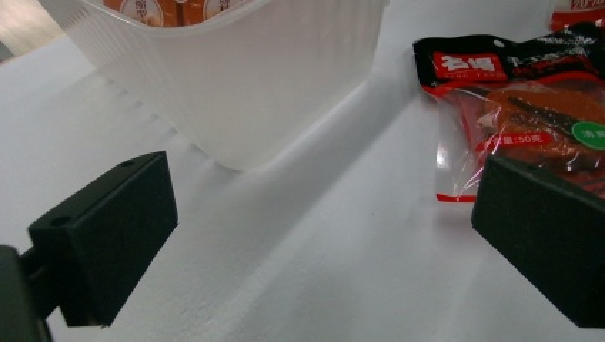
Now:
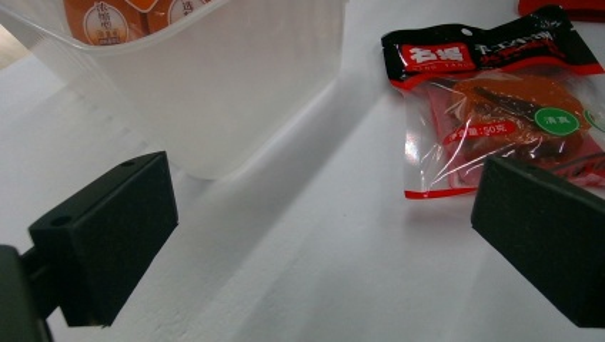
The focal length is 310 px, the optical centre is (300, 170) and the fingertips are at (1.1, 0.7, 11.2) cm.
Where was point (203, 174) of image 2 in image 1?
[232, 164]
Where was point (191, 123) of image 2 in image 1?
[230, 111]
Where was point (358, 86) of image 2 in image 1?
[388, 88]
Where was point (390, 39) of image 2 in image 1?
[422, 45]
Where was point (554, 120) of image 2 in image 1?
[592, 134]
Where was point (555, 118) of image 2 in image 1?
[593, 132]
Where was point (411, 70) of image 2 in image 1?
[443, 77]
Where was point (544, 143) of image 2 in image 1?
[580, 156]
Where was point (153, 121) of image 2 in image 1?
[193, 107]
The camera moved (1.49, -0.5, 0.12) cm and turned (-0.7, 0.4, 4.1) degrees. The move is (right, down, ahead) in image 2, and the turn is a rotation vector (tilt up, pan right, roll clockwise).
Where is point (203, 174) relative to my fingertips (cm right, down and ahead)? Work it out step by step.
In image 1: (232, 164)
Lens distortion: small
Without the rotation = (232, 164) rotated by (0.7, -0.4, -4.1) degrees = (229, 165)
Shift in x = 229 - 203 = 26 px
Pixels from centre = 229 - 300 = -71 px
Depth = (focal length * move right - pixels from centre * move ahead) / shift = (310 * 1.49 - (-71) * 0.12) / 26 = (461.9 - (-8.52)) / 26 = 470.42 / 26 = 18.1 cm
Right of the camera = (x - centre x) * depth / focal length = (203 - 300) * 18.1 / 310 = -5.7 cm
Down from the camera = (y - centre y) * depth / focal length = (174 - 170) * 18.1 / 310 = 0.2 cm
From the fingertips = (right, down, depth) - fingertips = (-5.7, 0.2, 18.1) - (1.1, 0.7, 11.2) = (-6.8, -0.5, 6.9) cm
Would closing now pinch that exact spot? no
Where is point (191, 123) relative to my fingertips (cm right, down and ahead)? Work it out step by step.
In image 1: (230, 111)
Lens distortion: small
Without the rotation = (230, 111) rotated by (0.7, -0.4, -4.1) degrees = (223, 112)
Shift in x = 223 - 191 = 32 px
Pixels from centre = 223 - 300 = -77 px
Depth = (focal length * move right - pixels from centre * move ahead) / shift = (310 * 1.49 - (-77) * 0.12) / 32 = (461.9 - (-9.24)) / 32 = 471.14 / 32 = 14.7 cm
Right of the camera = (x - centre x) * depth / focal length = (191 - 300) * 14.7 / 310 = -5.2 cm
Down from the camera = (y - centre y) * depth / focal length = (123 - 170) * 14.7 / 310 = -2.2 cm
From the fingertips = (right, down, depth) - fingertips = (-5.2, -2.2, 14.7) - (1.1, 0.7, 11.2) = (-6.3, -2.9, 3.5) cm
Would closing now pinch that exact spot? no
